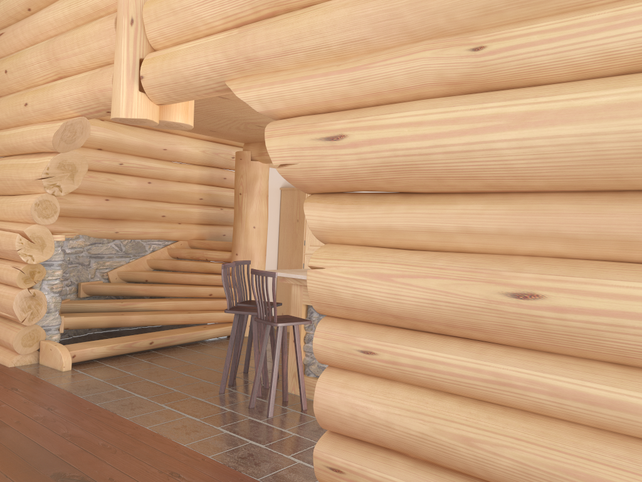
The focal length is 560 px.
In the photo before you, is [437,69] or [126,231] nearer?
[437,69]

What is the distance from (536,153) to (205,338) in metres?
6.44

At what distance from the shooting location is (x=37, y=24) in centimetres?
618

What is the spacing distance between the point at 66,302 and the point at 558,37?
700 cm

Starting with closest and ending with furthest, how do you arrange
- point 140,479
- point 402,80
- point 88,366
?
point 402,80 < point 140,479 < point 88,366

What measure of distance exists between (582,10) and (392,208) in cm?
134

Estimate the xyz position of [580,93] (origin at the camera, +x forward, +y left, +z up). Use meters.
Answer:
(2.47, -1.15, 0.65)

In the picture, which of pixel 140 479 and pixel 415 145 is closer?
pixel 415 145

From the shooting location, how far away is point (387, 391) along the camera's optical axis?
3109mm

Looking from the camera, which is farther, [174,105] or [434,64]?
[174,105]

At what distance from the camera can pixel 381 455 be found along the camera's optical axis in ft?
10.4

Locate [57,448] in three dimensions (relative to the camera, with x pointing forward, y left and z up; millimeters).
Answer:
(4126, 1952, -1538)

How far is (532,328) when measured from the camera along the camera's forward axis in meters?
2.57

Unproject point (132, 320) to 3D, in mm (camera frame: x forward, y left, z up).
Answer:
(7501, 2542, -1070)

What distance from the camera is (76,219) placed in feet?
26.6

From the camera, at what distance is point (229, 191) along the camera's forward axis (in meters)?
10.1

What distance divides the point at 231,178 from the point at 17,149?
13.4ft

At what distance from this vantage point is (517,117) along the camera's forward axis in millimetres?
2594

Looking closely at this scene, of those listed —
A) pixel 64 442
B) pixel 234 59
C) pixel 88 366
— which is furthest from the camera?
pixel 88 366

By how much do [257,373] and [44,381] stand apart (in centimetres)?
236

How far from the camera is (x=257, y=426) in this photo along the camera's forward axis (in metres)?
4.79

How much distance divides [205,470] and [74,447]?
42.5 inches

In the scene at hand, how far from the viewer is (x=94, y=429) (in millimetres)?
4532
